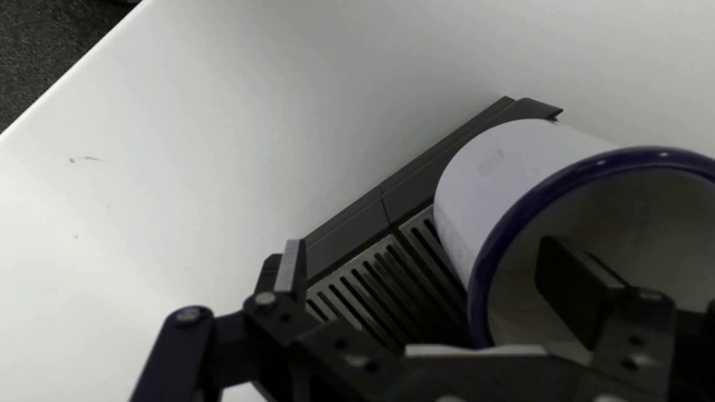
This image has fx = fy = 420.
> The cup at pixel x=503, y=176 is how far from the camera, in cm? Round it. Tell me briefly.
In camera coordinates, the cup at pixel x=503, y=176 has a depth of 15 cm.
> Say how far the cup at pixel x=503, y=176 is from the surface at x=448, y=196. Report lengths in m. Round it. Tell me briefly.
The 3D distance between the cup at pixel x=503, y=176 and the surface at x=448, y=196 comes to 0.04 m.
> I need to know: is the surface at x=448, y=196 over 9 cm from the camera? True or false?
True.
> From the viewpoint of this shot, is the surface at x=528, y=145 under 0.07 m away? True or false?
False.
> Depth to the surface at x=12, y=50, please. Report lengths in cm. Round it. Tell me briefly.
The camera is separated from the surface at x=12, y=50 by 106 cm.
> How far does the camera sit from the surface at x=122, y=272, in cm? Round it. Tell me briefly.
The camera sees the surface at x=122, y=272 at a depth of 30 cm.
